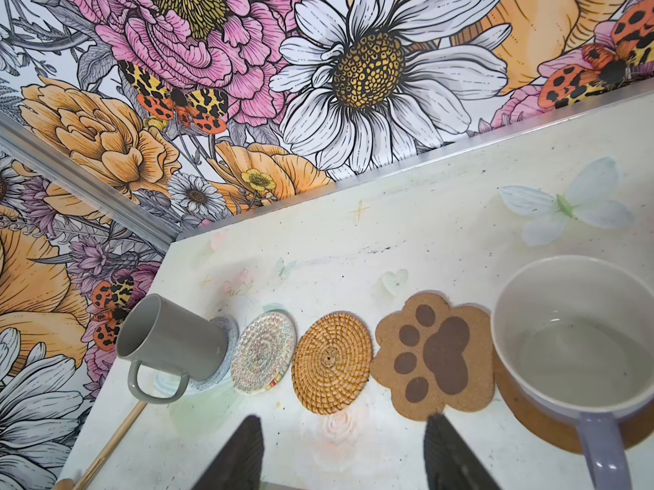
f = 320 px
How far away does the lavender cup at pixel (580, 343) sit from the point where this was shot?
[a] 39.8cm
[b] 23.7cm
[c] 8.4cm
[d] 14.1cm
[b]
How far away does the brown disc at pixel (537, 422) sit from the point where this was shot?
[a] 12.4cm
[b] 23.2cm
[b]
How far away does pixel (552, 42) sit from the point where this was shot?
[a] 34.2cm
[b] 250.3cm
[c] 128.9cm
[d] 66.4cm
[a]
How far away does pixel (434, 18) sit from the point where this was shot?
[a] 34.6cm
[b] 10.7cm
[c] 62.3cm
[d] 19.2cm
[a]
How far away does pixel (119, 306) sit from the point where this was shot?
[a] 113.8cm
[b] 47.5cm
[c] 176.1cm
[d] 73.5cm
[d]
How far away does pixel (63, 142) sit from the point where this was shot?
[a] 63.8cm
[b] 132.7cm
[a]
